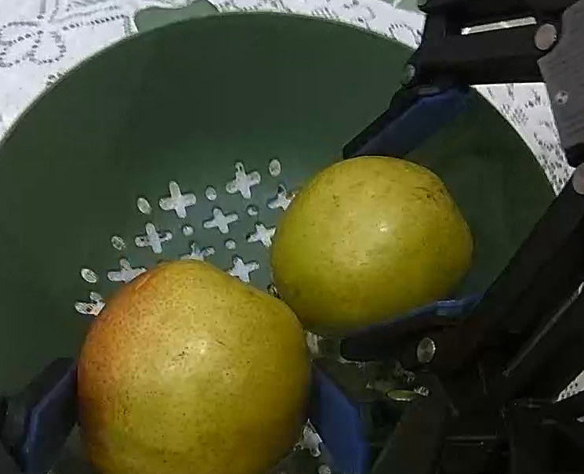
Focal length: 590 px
I'd like the distance from the camera to point (x=371, y=62). Measure in mm. 223 mm.
What is the distance between point (x=109, y=317) and point (x=121, y=407), measured point to point, in mm? 23 mm.
does point (x=140, y=314) exceed 100 mm in distance from the camera Yes.
Could you tell me how far apart point (x=359, y=325) and point (x=140, y=314) really are, in mm? 74 mm.
depth from camera for point (x=121, y=407)
Measure in mm. 118 mm.
Give me the range from the camera to point (x=359, y=325). Measure in mm. 176 mm.
Depth reading at point (x=91, y=380), in mm? 124 mm.
distance camera point (x=577, y=268)
Measure in mm. 116 mm.
